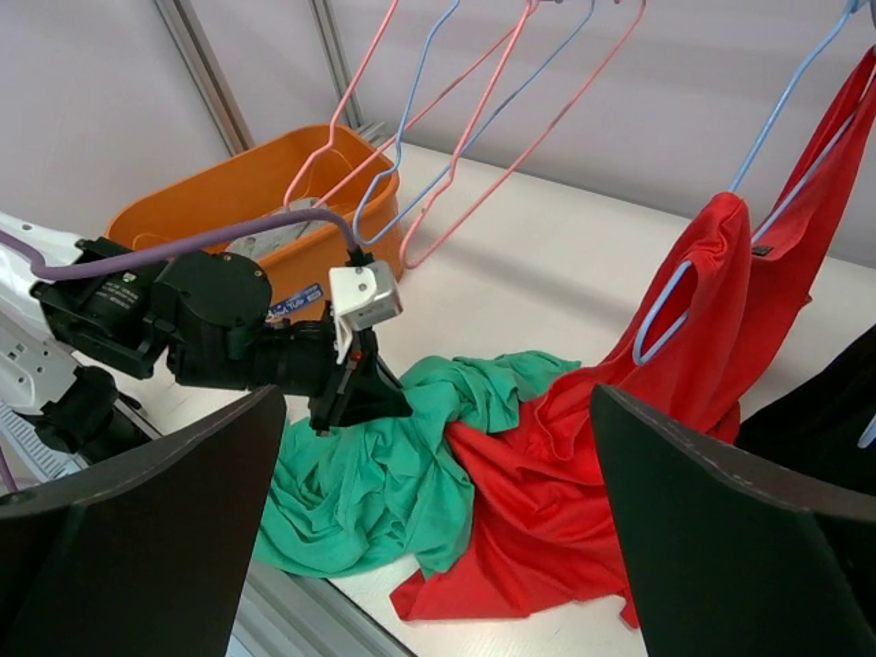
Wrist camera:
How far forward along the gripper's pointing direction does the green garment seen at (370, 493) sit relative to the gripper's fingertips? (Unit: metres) Around 0.123m forward.
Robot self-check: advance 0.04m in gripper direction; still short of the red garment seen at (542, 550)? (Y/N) Y.
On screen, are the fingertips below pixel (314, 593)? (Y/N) N.
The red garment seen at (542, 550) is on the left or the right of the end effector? Looks like right.
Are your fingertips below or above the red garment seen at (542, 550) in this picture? In the picture, the fingertips are above the red garment seen at (542, 550).
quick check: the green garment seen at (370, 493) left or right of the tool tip Left for the green garment seen at (370, 493).
